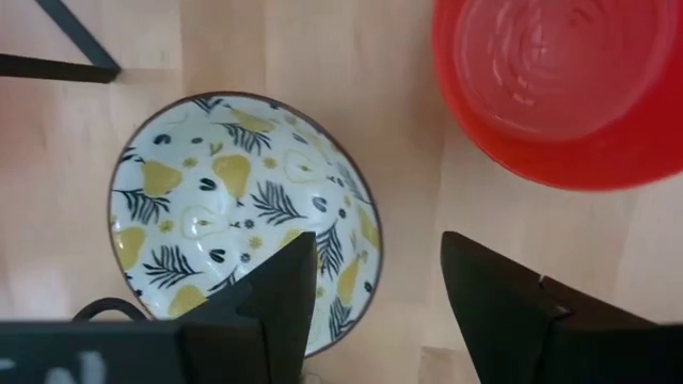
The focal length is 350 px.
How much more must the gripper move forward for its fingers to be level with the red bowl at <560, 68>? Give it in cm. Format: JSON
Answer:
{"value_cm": 7.1}
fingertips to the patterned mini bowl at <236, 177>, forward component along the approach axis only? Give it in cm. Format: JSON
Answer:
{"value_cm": 7.4}
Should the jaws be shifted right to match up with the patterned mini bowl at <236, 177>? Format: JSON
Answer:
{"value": false}
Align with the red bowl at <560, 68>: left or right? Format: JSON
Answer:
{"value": "right"}
